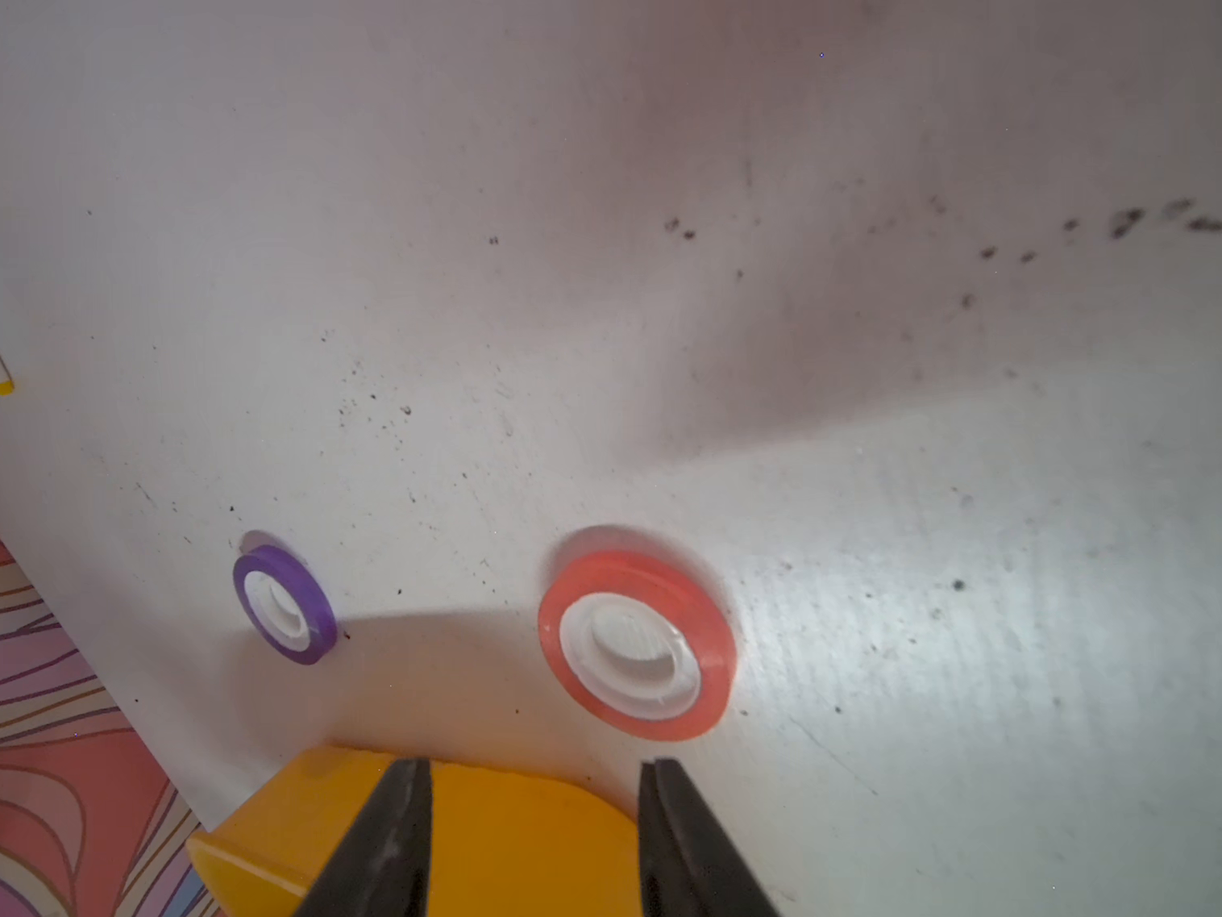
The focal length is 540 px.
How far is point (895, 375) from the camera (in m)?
0.10
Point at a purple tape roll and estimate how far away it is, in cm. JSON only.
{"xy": [283, 599], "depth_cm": 25.0}
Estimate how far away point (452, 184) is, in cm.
12.6
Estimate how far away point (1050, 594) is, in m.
0.10
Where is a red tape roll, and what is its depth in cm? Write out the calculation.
Location: (621, 573)
Endpoints: (549, 590), (728, 698)
Size in the image = sqrt((728 - 549)**2 + (698 - 590)**2) = 209 px
Physical size ~ 5.4 cm
Distance = focal length * physical size / size in the image = 540 * 5.4 / 209 = 14.0 cm
